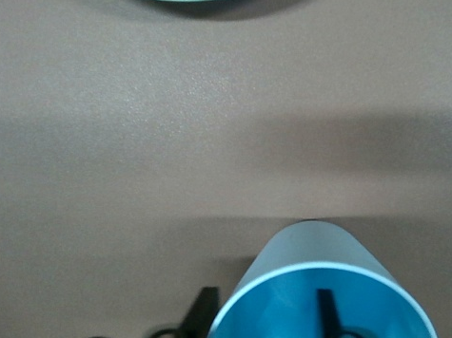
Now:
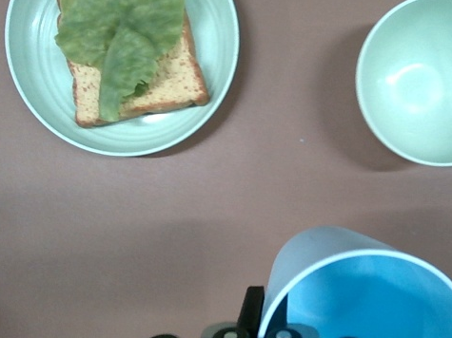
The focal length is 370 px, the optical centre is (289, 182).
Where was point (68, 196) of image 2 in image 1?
[70, 90]
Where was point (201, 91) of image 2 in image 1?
out of view
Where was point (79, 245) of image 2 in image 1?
[92, 181]
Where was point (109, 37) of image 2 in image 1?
out of view
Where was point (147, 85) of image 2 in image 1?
out of view
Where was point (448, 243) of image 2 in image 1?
out of view
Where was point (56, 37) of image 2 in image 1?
out of view
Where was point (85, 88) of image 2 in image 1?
out of view
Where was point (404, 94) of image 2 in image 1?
out of view
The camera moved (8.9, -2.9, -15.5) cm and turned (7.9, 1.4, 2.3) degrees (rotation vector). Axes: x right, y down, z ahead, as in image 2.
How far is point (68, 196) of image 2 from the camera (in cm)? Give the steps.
In image 1: (70, 90)
Lens distortion: small
Corrected for the turn = (70, 90) rotated by (-7.9, -1.4, -2.3) degrees = (60, 151)
Disparity in y = 151 - 196 = -45 px
Pixels from centre = 151 - 182 = -31 px
Depth = (focal length × move down - pixels from centre × move ahead) / disparity = (370 × (-2.9) - (-31) × (-15.5)) / (-45) = (-1073 - 480.5) / (-45) = -1553.5 / (-45) = 34.5 cm
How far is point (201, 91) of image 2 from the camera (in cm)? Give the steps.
In image 1: out of view, so can't triangulate
Depth ≈ 31.5 cm
